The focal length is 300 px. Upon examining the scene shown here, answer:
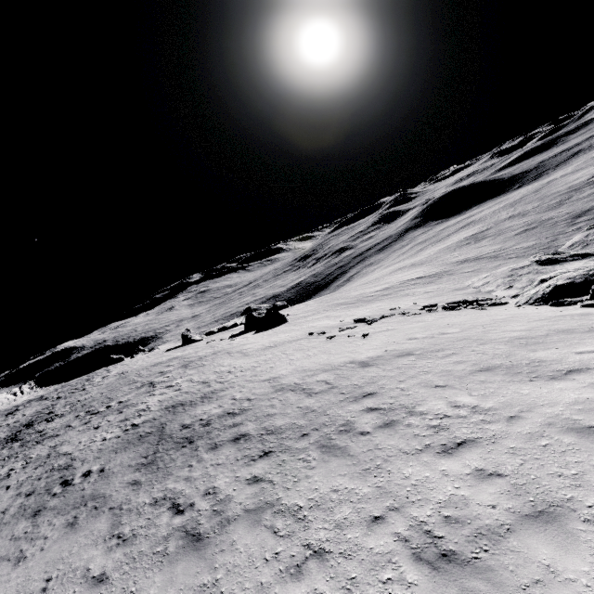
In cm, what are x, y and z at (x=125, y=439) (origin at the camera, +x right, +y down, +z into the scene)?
(-900, 748, 1560)

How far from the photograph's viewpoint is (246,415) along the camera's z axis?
12.9 m

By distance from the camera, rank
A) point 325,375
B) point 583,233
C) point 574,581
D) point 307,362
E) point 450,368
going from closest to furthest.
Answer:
1. point 574,581
2. point 450,368
3. point 325,375
4. point 307,362
5. point 583,233

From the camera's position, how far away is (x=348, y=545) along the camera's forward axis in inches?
218

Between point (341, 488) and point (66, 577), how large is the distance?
760 cm

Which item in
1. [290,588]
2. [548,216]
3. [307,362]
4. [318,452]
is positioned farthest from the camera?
[548,216]

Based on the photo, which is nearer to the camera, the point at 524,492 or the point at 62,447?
the point at 524,492

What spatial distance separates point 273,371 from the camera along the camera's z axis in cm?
1736

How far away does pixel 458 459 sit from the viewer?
21.3ft

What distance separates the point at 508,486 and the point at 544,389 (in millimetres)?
3754

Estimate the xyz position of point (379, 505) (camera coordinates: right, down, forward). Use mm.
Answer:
(1697, 4305, 6137)

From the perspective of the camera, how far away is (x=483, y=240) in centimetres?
6075

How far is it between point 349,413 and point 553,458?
5.43 metres

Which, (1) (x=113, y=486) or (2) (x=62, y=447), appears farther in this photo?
(2) (x=62, y=447)

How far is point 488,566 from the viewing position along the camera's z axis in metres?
4.37

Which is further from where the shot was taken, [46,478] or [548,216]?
[548,216]

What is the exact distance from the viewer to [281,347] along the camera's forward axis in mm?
23156

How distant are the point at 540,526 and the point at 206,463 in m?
9.31

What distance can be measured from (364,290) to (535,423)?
152 feet

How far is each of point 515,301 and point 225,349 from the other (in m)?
24.8

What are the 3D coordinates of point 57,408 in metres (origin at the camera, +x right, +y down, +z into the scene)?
(-25.61, 11.94, 31.70)

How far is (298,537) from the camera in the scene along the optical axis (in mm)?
6152

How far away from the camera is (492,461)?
611cm
